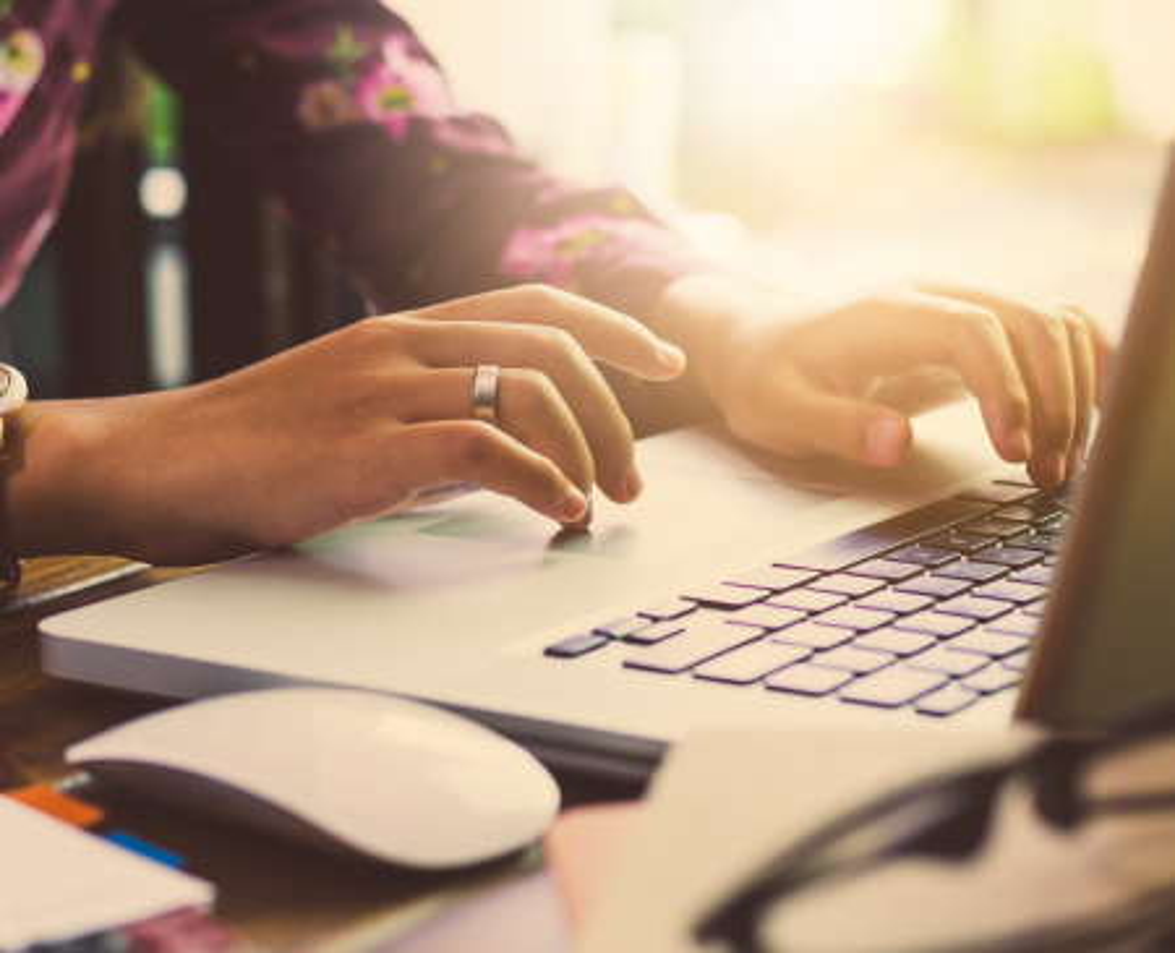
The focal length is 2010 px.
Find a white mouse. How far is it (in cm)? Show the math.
Position in the image: (338, 774)
Endpoints: (71, 748), (557, 805)
Size in the image = sqrt((557 - 71)^2 + (805 - 748)^2) = 489 px
Real size ≈ 10.3 cm
Depth = focal length * real size / size in the image = 2010 * 10.3 / 489 = 42.3 cm
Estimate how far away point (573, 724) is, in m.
0.451
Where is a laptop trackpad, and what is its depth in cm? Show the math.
Position in the image: (643, 520)
Endpoints: (419, 531), (842, 494)
Size in the image = sqrt((842 - 419)^2 + (531 - 494)^2) = 425 px
Real size ≈ 13.1 cm
Depth = focal length * real size / size in the image = 2010 * 13.1 / 425 = 62.0 cm
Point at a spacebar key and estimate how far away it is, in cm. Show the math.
Position in the image: (883, 536)
Endpoints: (776, 565), (993, 507)
Size in the image = sqrt((993 - 776)^2 + (565 - 507)^2) = 225 px
Real size ≈ 6.5 cm
Depth = focal length * real size / size in the image = 2010 * 6.5 / 225 = 58.1 cm
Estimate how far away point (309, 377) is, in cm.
60.8
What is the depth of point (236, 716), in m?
0.438
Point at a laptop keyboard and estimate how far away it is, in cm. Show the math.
Position in the image: (870, 609)
Endpoints: (552, 656), (1053, 573)
Size in the image = sqrt((1053 - 552)^2 + (656 - 573)^2) = 508 px
Real size ≈ 12.7 cm
Depth = focal length * real size / size in the image = 2010 * 12.7 / 508 = 50.2 cm
